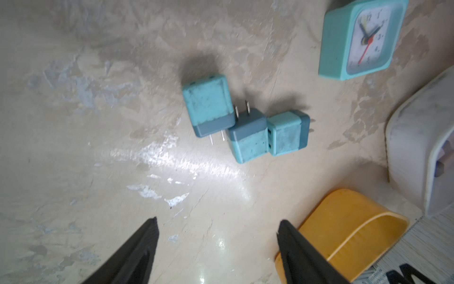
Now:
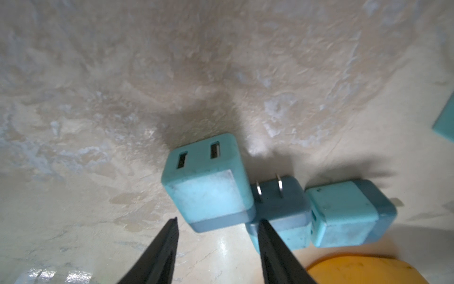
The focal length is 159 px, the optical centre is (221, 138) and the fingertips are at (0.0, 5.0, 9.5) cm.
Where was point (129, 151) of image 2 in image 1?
[153, 87]
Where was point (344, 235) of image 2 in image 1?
[287, 139]
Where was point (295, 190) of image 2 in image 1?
[256, 113]
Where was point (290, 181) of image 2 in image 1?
[254, 109]
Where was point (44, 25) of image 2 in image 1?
[120, 0]
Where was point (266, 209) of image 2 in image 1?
[240, 122]
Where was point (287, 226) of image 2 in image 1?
[254, 129]
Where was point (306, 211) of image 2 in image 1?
[263, 118]
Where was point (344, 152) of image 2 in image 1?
[280, 90]
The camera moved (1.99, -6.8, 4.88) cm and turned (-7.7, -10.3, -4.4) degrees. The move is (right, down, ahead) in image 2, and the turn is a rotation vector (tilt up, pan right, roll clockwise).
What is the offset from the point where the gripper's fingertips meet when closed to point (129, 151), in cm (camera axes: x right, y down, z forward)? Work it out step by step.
Match in image 1: (153, 87)
Lens distortion: small
With the camera's turn undone = (153, 87) rotated by (7.7, 10.3, 4.4) degrees = (187, 62)
Disparity in y = 62 − 151 = -89 px
Pixels from centre = 62 − 138 = -76 px
Depth = (focal length × move down − pixels from centre × move ahead) / disparity = (159 × (-6.8) − (-76) × 4.88) / (-89) = (-1081.2 − (-370.88)) / (-89) = -710.32 / (-89) = 8.0 cm
Right of the camera = (x − centre x) × depth / focal length = (129 − 221) × 8.0 / 159 = -4.6 cm
Down from the camera = (y − centre y) × depth / focal length = (151 − 138) × 8.0 / 159 = 0.7 cm
From the fingertips = (right, down, depth) − fingertips = (-4.6, 0.7, 8.0) − (0.0, 5.0, 9.5) = (-4.6, -4.3, -1.5) cm
If I closed now, would that point be between the fingertips? no
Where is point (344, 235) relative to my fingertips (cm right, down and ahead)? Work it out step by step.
Match in image 1: (287, 139)
Lens distortion: small
With the camera's turn undone = (287, 139) rotated by (7.7, 10.3, 4.4) degrees = (325, 123)
Disparity in y = 123 − 235 = -112 px
Pixels from centre = 123 − 138 = -15 px
Depth = (focal length × move down − pixels from centre × move ahead) / disparity = (159 × (-6.8) − (-15) × 4.88) / (-112) = (-1081.2 − (-73.2)) / (-112) = -1008 / (-112) = 9.0 cm
Right of the camera ≈ 7.0 cm
Down from the camera ≈ 5.1 cm
From the fingertips = (right, down, depth) − fingertips = (7.0, 5.1, 9.0) − (0.0, 5.0, 9.5) = (7.0, 0.1, -0.5) cm
If I closed now, would that point be between the fingertips? no
